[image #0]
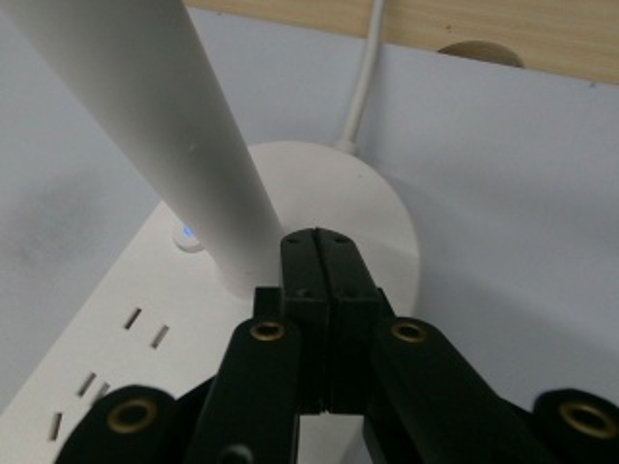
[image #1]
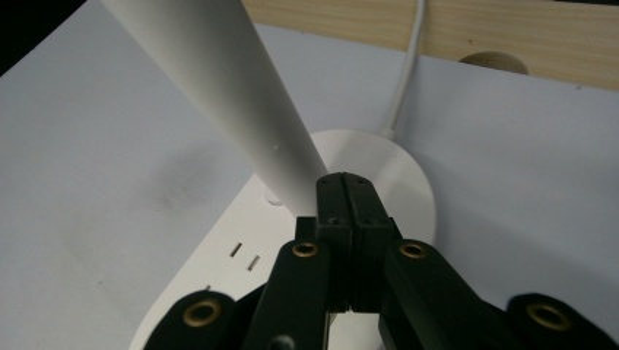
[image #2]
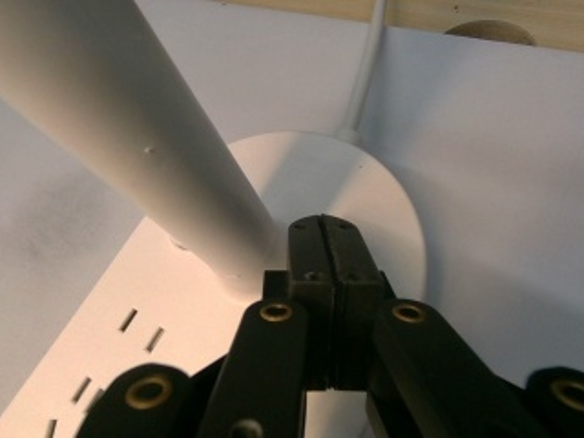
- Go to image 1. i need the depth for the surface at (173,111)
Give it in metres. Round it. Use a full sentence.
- The z-distance from the camera to the surface at (173,111) is 0.27 m.
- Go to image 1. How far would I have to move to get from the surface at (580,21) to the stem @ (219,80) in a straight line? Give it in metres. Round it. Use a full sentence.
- The Euclidean distance from the surface at (580,21) to the stem @ (219,80) measures 0.25 m.
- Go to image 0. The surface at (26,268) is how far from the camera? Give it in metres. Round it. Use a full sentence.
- Looking through the camera, the surface at (26,268) is about 0.19 m away.
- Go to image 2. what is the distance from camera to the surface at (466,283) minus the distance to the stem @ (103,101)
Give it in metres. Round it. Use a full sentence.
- Along the depth axis, the surface at (466,283) lies beyond the stem @ (103,101) by 0.08 m.
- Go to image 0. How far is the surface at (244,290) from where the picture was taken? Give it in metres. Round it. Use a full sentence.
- The surface at (244,290) lies at roughly 0.13 m from the camera.
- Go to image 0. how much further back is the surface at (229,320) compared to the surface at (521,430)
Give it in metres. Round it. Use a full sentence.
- The surface at (229,320) is more remote from the camera than the surface at (521,430) by 0.07 m.
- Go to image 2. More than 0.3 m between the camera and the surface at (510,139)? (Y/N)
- N.
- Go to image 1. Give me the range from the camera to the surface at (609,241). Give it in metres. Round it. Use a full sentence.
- The distance from the camera to the surface at (609,241) is 0.13 m.
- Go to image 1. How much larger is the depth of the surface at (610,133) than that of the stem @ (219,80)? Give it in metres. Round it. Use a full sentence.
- The difference in camera distance, the surface at (610,133) minus the stem @ (219,80), is 0.09 m.
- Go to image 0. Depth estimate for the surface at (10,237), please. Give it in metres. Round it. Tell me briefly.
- The surface at (10,237) is at a depth of 0.20 m.
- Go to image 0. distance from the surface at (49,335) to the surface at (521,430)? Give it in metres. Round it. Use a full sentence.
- Going straight from the surface at (49,335) to the surface at (521,430) covers 0.18 m.
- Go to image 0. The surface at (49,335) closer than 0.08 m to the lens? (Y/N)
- N.
